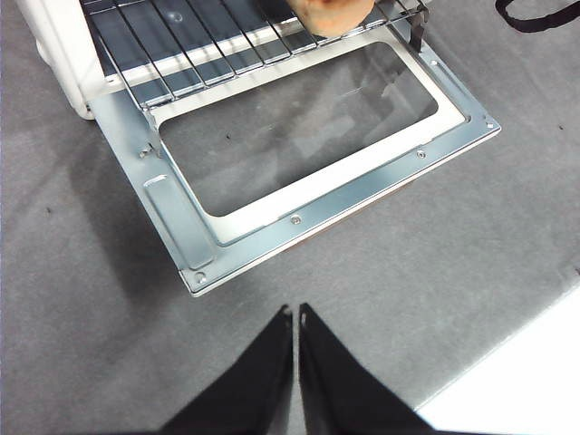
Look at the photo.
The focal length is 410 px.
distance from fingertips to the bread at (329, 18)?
0.251 m away.
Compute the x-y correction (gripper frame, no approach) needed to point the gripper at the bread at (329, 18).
You'd move 0.024 m right and 0.103 m up.
